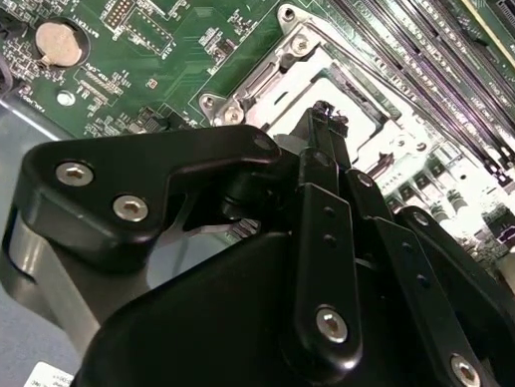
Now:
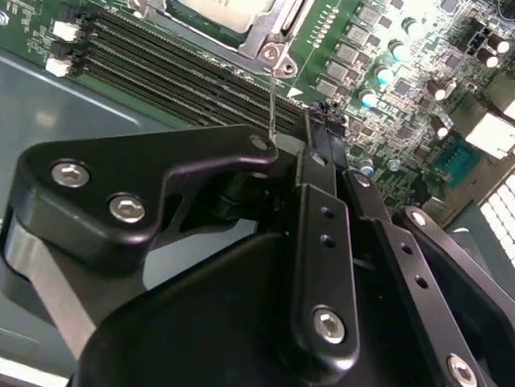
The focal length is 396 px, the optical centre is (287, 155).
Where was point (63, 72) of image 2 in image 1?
hidden
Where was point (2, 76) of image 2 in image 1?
hidden
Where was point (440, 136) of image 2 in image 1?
hidden
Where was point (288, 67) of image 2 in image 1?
hidden
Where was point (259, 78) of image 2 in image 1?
hidden
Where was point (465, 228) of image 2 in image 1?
hidden
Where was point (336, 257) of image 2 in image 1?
on the gripper
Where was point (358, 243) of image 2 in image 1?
on the gripper
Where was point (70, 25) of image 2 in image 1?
hidden
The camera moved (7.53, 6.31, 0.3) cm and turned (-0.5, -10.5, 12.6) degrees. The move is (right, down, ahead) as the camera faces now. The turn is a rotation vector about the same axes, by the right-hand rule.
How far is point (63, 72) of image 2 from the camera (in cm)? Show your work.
Same point in image 1: hidden, so can't triangulate
Depth ≈ 20.0 cm
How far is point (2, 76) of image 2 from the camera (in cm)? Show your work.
Same point in image 1: hidden, so can't triangulate
Depth ≈ 19.9 cm
